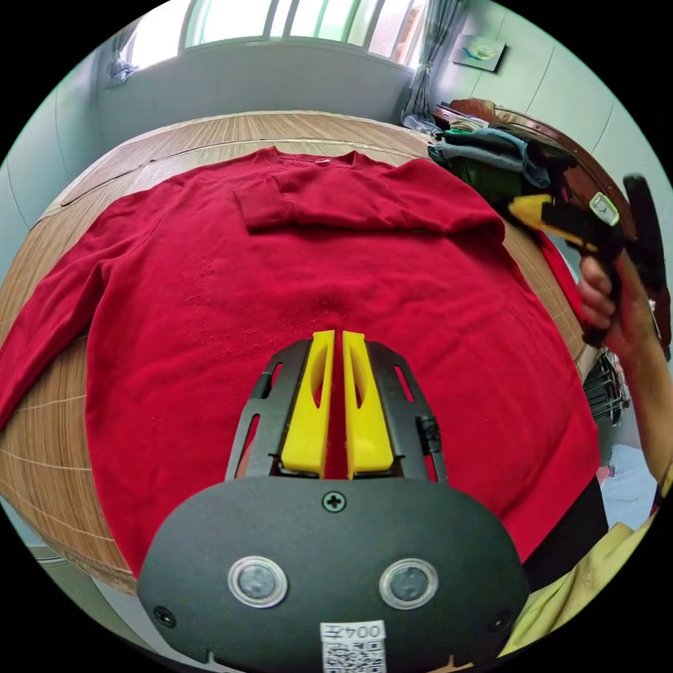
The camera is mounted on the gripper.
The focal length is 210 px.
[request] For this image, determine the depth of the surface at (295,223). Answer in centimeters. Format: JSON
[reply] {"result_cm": 22}
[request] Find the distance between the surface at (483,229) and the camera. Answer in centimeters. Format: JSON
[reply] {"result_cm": 30}
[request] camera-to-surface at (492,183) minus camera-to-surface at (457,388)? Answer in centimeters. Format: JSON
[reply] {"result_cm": 31}
